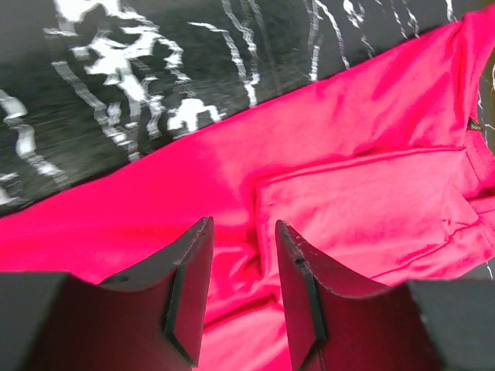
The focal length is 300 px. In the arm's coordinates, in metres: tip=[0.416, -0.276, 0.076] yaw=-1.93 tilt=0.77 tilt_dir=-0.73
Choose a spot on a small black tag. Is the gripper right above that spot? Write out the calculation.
Small black tag: pixel (473, 125)
Where the gripper would land: (219, 205)
Offset right in the picture: about 0.226 m
Offset up in the picture: about 0.057 m
Picture right, in the arm's axes = (cos(yaw), sin(yaw)) = (cos(-1.93), sin(-1.93)) = (-0.352, -0.936)
Picture up, in the arm's axes = (-sin(yaw), cos(yaw)) = (0.936, -0.352)
Move = offset right * picture right + offset up * picture up = 0.226 * (-0.352, -0.936) + 0.057 * (0.936, -0.352) = (-0.026, -0.232) m
New position = tip + move = (0.416, -0.276) + (-0.026, -0.232) = (0.390, -0.508) m
Distance to move = sqrt((-0.026)^2 + (-0.232)^2) = 0.233 m
Lined up (within 0.02 m)? 0.233 >= 0.02, so no
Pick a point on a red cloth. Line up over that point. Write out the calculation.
Red cloth: pixel (365, 158)
Where the gripper would land: (219, 205)
Offset right in the picture: about 0.107 m
Offset up in the picture: about 0.031 m
Picture right, in the arm's axes = (cos(yaw), sin(yaw)) = (cos(-1.93), sin(-1.93)) = (-0.352, -0.936)
Picture up, in the arm's axes = (-sin(yaw), cos(yaw)) = (0.936, -0.352)
Move = offset right * picture right + offset up * picture up = 0.107 * (-0.352, -0.936) + 0.031 * (0.936, -0.352) = (-0.009, -0.111) m
New position = tip + move = (0.416, -0.276) + (-0.009, -0.111) = (0.407, -0.387) m
Distance to move = sqrt((-0.009)^2 + (-0.111)^2) = 0.111 m
Lined up before moving (within 0.02 m)? 0.111 >= 0.02, so no
